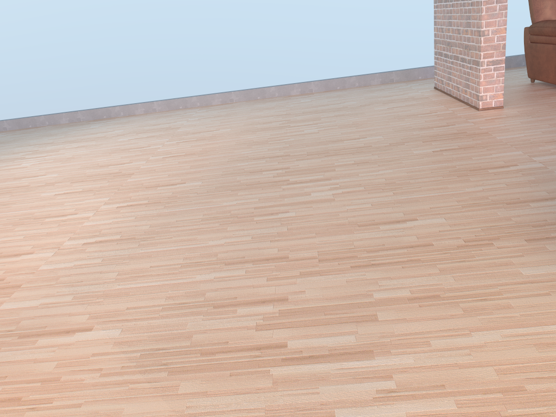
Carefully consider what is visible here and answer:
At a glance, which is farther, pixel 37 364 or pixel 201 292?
pixel 201 292

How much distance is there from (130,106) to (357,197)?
4.71 metres

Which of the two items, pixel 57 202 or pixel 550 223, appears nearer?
pixel 550 223

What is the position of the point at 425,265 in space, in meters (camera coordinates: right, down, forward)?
(0.57, 0.22, 1.86)

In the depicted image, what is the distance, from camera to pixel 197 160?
3790 mm

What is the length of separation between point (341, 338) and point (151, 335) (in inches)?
25.6

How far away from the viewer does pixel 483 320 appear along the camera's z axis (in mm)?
1503

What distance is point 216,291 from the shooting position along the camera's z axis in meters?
1.88

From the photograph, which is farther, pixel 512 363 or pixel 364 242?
pixel 364 242

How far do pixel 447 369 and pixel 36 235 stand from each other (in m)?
2.30

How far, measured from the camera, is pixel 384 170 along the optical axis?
2.99 meters

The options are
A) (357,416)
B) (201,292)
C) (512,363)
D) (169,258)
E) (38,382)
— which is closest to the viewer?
(357,416)

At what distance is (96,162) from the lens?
4180mm

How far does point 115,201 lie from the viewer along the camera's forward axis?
308 cm

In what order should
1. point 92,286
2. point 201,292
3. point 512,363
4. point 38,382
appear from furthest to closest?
point 92,286
point 201,292
point 38,382
point 512,363

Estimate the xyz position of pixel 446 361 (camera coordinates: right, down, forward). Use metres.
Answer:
(0.47, 0.43, 1.36)

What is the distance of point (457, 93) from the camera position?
466 cm

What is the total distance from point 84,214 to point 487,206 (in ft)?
7.45

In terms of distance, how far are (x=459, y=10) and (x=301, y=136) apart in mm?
1892

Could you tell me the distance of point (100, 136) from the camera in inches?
209

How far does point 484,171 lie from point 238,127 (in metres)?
2.66

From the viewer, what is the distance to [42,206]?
3.20 metres

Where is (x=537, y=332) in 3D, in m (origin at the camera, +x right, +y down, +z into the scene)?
(0.77, 0.37, 1.42)
